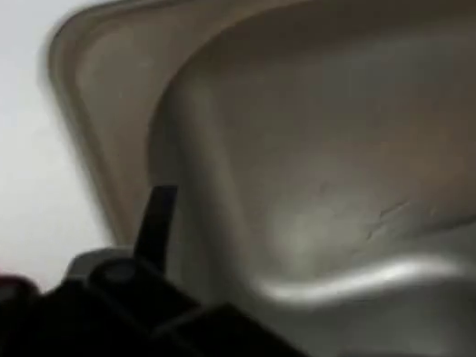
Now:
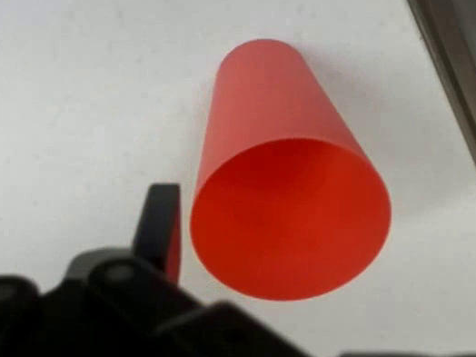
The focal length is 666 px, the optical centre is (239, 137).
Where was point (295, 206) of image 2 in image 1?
out of view
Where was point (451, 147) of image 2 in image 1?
out of view
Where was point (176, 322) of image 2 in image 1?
on the gripper
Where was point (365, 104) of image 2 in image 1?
hidden
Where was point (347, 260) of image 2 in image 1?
out of view
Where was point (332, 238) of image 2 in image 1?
out of view
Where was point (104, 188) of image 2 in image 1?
out of view
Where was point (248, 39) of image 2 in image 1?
out of view
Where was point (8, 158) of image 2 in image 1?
out of view
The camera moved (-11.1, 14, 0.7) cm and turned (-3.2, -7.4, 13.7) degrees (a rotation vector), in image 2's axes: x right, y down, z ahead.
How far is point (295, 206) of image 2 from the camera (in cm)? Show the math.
Match in image 1: out of view, so can't triangulate
Depth by eye: about 36.7 cm
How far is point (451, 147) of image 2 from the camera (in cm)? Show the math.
Match in image 1: out of view, so can't triangulate
Depth by eye: about 45.4 cm
